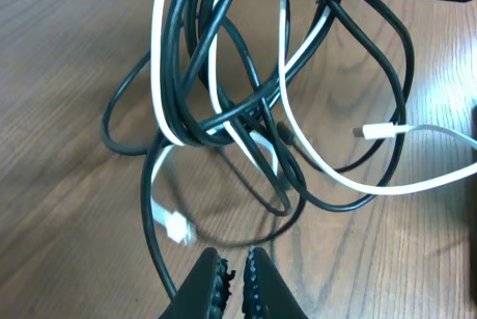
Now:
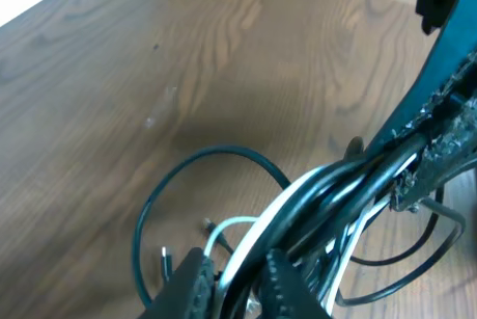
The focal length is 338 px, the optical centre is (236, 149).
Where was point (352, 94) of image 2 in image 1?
[355, 53]
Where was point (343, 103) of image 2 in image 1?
[345, 62]
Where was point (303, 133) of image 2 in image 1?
[302, 89]
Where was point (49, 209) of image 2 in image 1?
[32, 148]
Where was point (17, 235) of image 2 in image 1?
out of view
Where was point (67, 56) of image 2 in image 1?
out of view
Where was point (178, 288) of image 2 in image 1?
on the gripper
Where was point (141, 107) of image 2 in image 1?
[134, 50]
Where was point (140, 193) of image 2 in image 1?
[129, 138]
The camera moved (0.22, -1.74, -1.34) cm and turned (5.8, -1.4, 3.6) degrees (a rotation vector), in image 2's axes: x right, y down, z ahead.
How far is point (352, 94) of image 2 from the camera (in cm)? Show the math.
Match in image 1: (355, 53)
Lens distortion: small
With the camera's turn undone = (355, 53) rotated by (-5.8, 1.4, -3.6) degrees = (356, 81)
Parallax in y = 81 − 94 = -13 px
Pixels from centre = 81 − 149 = -68 px
Depth = (focal length × move down − pixels from centre × move ahead) / parallax = (338 × (-1.74) − (-68) × (-1.34)) / (-13) = (-588.12 − 91.12) / (-13) = -679.24 / (-13) = 52.2 cm
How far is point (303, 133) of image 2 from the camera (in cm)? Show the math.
Match in image 1: (302, 89)
Lens distortion: small
With the camera's turn undone = (302, 89) rotated by (-5.8, 1.4, -3.6) degrees = (307, 119)
Parallax in y = 119 − 133 = -14 px
Pixels from centre = 119 − 149 = -30 px
Depth = (focal length × move down − pixels from centre × move ahead) / parallax = (338 × (-1.74) − (-30) × (-1.34)) / (-14) = (-588.12 − 40.2) / (-14) = -628.32 / (-14) = 44.9 cm
